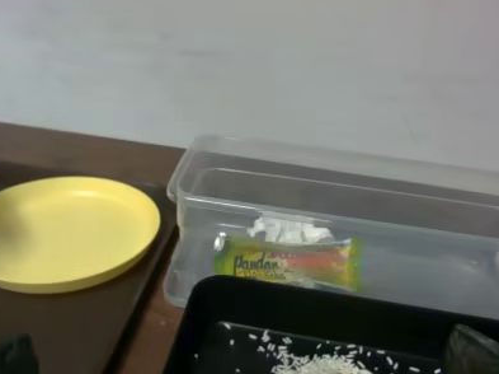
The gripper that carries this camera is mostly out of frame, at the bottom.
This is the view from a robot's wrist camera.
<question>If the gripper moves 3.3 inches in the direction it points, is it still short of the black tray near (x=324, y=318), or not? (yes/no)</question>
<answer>yes</answer>
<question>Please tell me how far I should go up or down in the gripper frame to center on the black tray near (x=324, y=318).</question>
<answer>down: 5.0 inches</answer>
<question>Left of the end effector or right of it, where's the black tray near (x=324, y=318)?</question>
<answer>right</answer>
